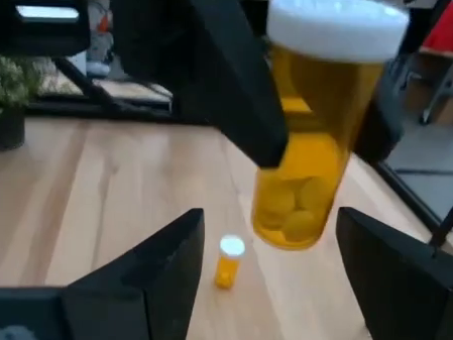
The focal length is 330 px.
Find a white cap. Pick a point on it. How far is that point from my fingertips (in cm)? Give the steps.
Where the fingertips would meet: pixel (270, 219), depth: about 10.9 cm
White cap: pixel (334, 25), depth: about 5.7 cm
Ahead = object depth - fingertip depth = 5.7 - 10.9 = -5.2 cm
Right of the fingertips: about 0.6 cm
Down from the fingertips: about -4.3 cm
Total distance = sqrt(ahead^2 + right^2 + down^2) = sqrt((-5.2)^2 + 0.6^2 + (-4.3)^2) = 6.8 cm
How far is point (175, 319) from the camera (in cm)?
7.5
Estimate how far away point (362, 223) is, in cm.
9.0
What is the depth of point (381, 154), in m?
0.08
